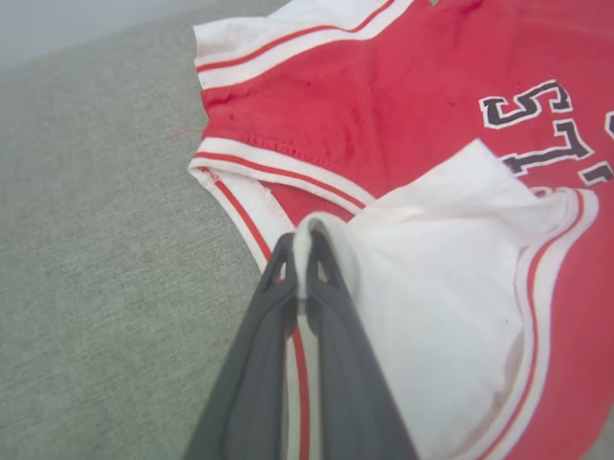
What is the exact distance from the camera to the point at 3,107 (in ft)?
0.69

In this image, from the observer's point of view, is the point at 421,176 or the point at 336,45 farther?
the point at 336,45

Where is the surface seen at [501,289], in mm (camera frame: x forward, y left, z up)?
(136, -86, -26)

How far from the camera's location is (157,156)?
180mm

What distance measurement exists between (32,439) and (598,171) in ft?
0.98

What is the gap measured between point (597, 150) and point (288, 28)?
200mm

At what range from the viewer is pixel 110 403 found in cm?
12.5

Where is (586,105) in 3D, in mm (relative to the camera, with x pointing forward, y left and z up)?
(187, -179, 80)

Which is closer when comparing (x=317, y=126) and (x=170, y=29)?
(x=317, y=126)

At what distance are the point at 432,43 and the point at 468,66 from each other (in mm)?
30

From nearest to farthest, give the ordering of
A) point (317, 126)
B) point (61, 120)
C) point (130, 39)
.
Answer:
1. point (317, 126)
2. point (61, 120)
3. point (130, 39)

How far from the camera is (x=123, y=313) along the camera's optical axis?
140 millimetres

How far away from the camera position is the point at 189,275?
147 mm

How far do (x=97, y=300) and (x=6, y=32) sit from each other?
17.22 inches

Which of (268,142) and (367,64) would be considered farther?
(367,64)

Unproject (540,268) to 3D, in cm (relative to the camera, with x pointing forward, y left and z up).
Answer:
(13.8, -10.6, -1.7)

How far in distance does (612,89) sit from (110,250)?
1.051 ft

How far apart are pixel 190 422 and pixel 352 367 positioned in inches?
3.63

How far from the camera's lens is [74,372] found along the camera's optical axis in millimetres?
130

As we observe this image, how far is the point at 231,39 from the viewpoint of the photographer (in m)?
0.18

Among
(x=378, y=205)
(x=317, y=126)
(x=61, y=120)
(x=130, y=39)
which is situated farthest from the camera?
(x=130, y=39)

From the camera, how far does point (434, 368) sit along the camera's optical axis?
0.12 m

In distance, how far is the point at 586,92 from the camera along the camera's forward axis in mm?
192
